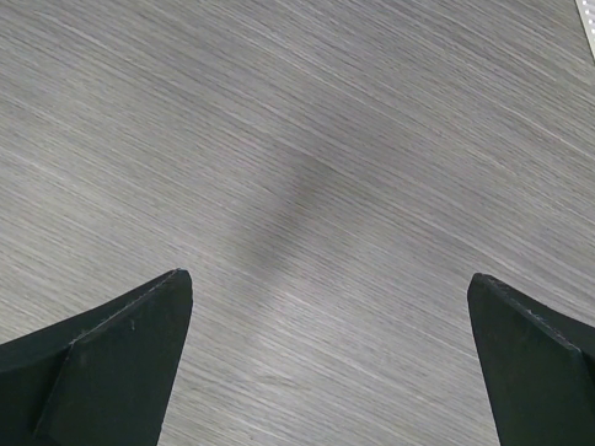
Need depth of the spot at (27, 251) from the camera. Roughly is fine.
31 centimeters
Let me check the distance from the spot at (27, 251) to the spot at (456, 177). Roughly is fine.
27 centimeters
how far is the spot at (75, 381) from the spot at (12, 248) in real life
Roughly is fine.
26 centimeters
From this vantage point, how far off is the spot at (422, 289)? Roughly is fine.
31 centimeters
Please estimate how far the spot at (422, 289) lies from the spot at (214, 259). Roughly is fine.
13 centimeters
Tell me the distance between the camera and the spot at (62, 112). Roughly is fine.
30 centimeters
Is the spot at (75, 381) more than 20 centimeters from where the picture was taken?
no
Estimate the camera's range to the spot at (214, 259). Roughly is fine.
31 centimeters
